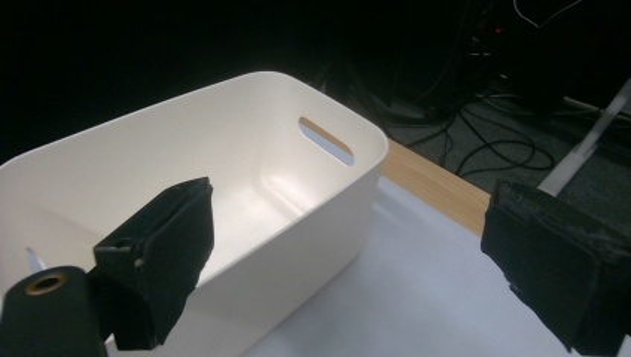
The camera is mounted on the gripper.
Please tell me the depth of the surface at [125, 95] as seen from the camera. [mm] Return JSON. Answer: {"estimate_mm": 1055}
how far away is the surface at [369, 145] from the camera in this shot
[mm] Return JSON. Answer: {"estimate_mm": 280}
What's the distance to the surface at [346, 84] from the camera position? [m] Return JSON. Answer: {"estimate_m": 1.540}
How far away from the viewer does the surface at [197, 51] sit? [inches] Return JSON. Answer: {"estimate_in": 45.3}
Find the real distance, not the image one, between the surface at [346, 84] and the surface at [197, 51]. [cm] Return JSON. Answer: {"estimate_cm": 68.9}
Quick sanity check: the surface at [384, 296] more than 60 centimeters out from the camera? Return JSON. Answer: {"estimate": false}
